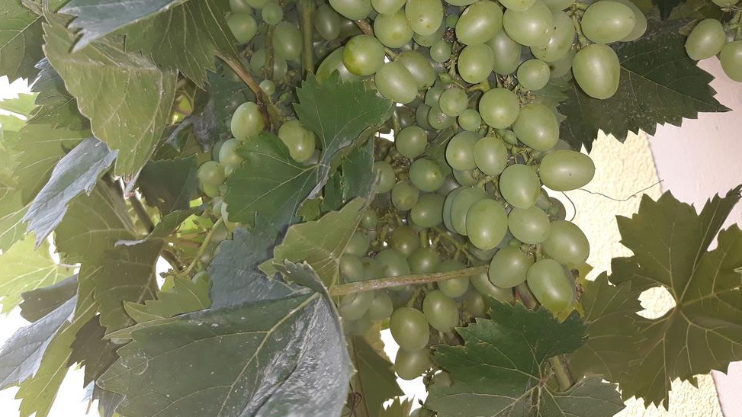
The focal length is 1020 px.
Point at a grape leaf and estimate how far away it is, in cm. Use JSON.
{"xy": [695, 290], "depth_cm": 47.9}
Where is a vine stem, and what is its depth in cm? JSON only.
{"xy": [404, 280], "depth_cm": 40.7}
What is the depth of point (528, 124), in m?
0.406
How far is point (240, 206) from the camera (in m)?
0.416
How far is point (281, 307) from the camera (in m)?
0.390
